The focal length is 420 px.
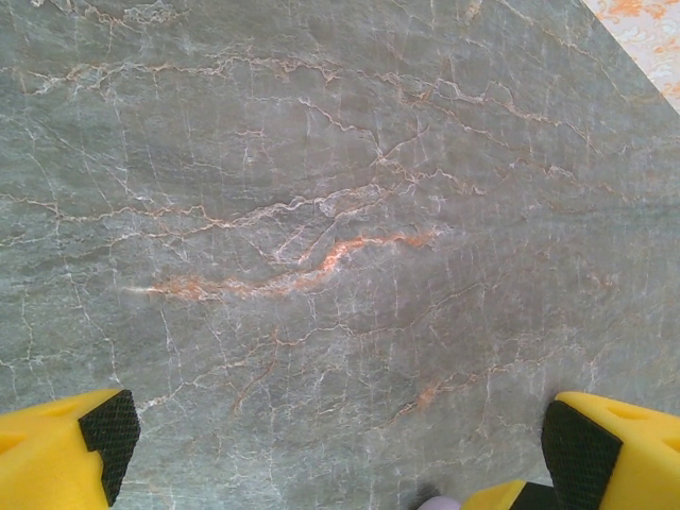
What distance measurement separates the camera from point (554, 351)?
342 millimetres

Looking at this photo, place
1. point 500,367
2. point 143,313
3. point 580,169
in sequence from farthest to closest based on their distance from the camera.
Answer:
point 580,169 > point 500,367 > point 143,313

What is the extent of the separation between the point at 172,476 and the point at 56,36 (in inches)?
7.30

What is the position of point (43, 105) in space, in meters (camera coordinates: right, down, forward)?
(-0.109, -0.056, 0.155)

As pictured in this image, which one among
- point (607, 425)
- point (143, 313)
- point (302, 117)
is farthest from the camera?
point (302, 117)

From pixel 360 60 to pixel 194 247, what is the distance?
13.7 centimetres

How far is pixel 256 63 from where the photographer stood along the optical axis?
0.199m

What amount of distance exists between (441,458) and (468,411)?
36 millimetres

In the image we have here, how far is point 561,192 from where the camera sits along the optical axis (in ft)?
1.122

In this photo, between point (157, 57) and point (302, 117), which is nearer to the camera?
point (157, 57)

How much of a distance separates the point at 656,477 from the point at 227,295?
0.166 metres

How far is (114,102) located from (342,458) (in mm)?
208

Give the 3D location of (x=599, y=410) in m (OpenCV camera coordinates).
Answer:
(0.048, 0.028, 0.076)

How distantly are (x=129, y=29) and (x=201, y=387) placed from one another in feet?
0.510

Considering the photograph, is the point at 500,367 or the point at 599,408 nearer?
the point at 599,408

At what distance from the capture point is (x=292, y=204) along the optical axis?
0.693 feet

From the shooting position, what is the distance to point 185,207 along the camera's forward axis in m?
0.183

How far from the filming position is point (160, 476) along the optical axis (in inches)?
7.10

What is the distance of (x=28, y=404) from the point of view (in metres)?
0.155

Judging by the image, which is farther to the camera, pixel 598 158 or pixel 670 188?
pixel 670 188

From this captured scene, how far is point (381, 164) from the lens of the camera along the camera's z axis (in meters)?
0.241

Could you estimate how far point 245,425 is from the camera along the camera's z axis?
20.1 centimetres

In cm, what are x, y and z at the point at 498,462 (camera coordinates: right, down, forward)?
(12.1, 15.3, 30.7)
